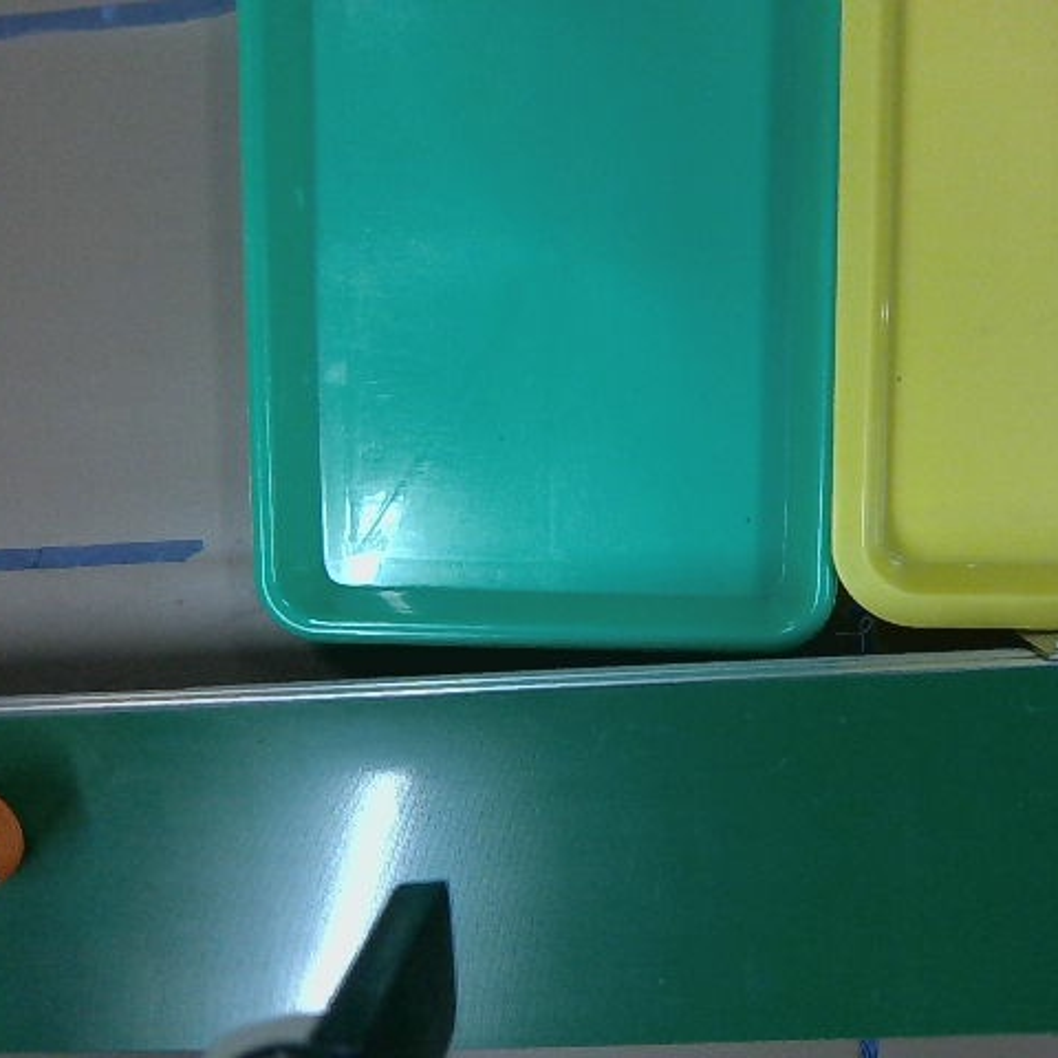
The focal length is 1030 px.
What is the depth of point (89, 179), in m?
0.457
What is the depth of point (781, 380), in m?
0.446
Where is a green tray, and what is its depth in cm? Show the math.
Location: (541, 219)
Edge pixels: (250, 324), (832, 324)
Apparent size = 832 - 250 = 582 px
Actual size ~ 24.9 cm
Depth = focal length * actual size / apparent size = 1030 * 24.9 / 582 = 44.1 cm
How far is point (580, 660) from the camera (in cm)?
45.5
